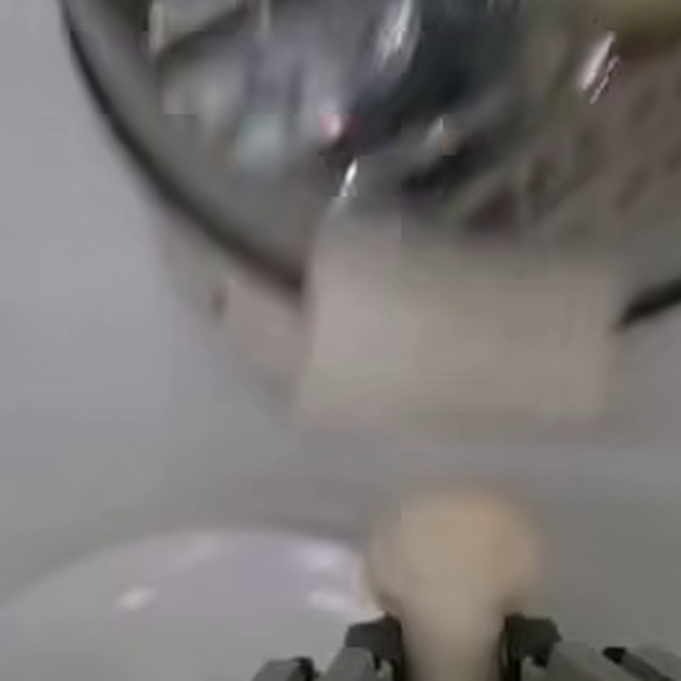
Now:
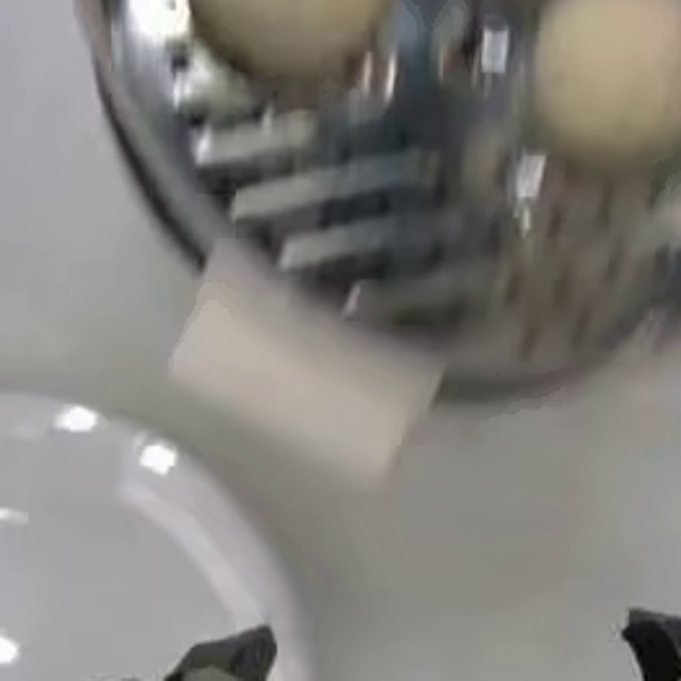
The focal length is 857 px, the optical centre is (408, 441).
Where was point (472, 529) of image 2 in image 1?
[672, 505]
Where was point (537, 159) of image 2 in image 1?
[599, 42]
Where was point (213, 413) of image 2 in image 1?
[353, 490]
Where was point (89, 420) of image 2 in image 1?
[233, 543]
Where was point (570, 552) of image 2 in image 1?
out of view
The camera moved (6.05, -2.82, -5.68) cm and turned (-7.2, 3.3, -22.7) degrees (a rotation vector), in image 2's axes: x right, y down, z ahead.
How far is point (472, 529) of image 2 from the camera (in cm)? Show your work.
Match in image 1: (672, 505)
Lens distortion: small
Corrected for the turn = (672, 505) rotated by (7.2, -3.3, 22.7) degrees = (595, 485)
Disparity in x = 595 - 472 = 123 px
Pixels from centre = 595 - 408 = 187 px
Depth = (focal length · move right - pixels from centre · move ahead) / disparity = (857 · 6.05 - 187 · (-5.68)) / 123 = (5184.85 - (-1062.16)) / 123 = 6247.01 / 123 = 50.8 cm
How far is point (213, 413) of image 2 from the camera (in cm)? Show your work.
Match in image 1: (353, 490)
Lens distortion: small
Corrected for the turn = (353, 490) rotated by (7.2, -3.3, 22.7) degrees = (311, 350)
Disparity in x = 311 - 213 = 98 px
Pixels from centre = 311 - 408 = -97 px
Depth = (focal length · move right - pixels from centre · move ahead) / disparity = (857 · 6.05 - (-97) · (-5.68)) / 98 = (5184.85 - 550.96) / 98 = 4633.89 / 98 = 47.3 cm
